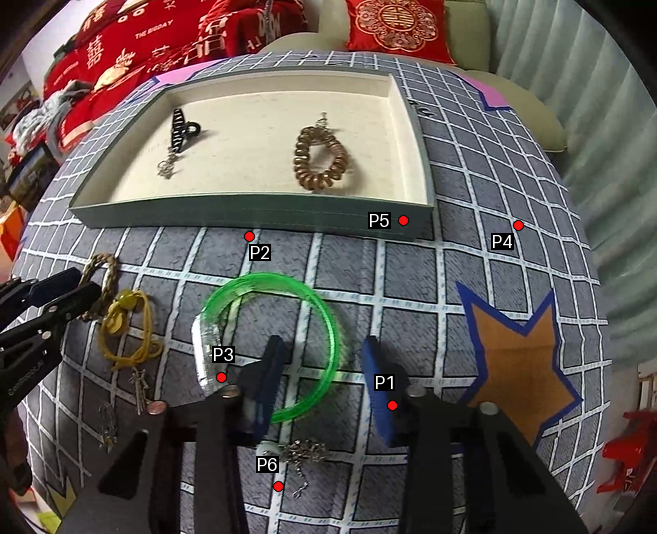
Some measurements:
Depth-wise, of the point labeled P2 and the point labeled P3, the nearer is the point labeled P3.
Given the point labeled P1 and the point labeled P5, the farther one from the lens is the point labeled P5.
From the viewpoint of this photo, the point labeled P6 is 98 mm away.
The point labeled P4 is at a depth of 164 mm.
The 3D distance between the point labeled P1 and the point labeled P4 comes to 192 mm.
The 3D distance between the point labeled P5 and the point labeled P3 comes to 130 mm.
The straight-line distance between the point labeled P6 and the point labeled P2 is 148 mm.
